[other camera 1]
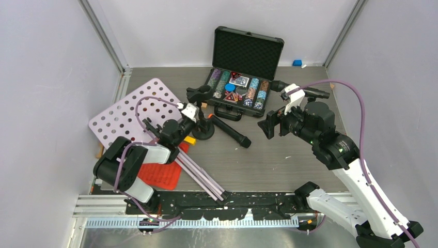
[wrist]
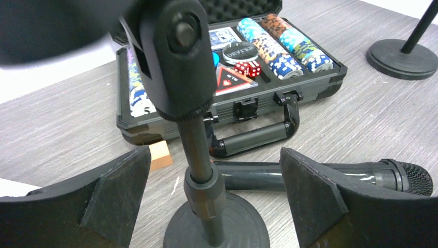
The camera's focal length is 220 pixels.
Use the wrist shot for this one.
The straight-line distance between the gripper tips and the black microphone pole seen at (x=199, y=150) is 5 cm.
